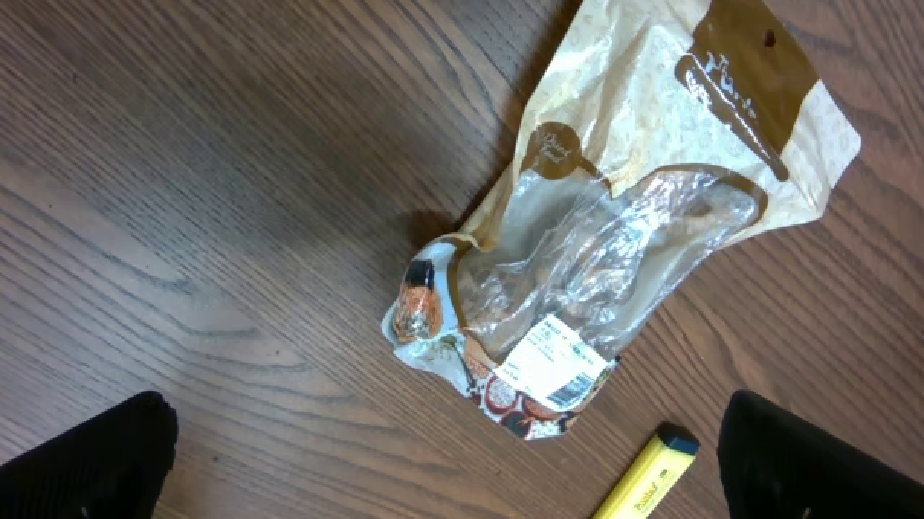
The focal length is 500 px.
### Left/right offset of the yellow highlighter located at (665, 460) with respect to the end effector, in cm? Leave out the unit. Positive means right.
13.1

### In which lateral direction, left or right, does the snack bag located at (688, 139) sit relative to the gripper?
right

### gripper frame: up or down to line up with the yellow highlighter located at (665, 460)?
down

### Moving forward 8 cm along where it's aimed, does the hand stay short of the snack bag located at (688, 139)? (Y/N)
Y

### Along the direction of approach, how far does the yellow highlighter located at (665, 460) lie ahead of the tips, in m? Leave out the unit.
0.128

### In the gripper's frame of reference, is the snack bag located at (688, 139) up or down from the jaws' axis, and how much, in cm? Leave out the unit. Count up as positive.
2.5

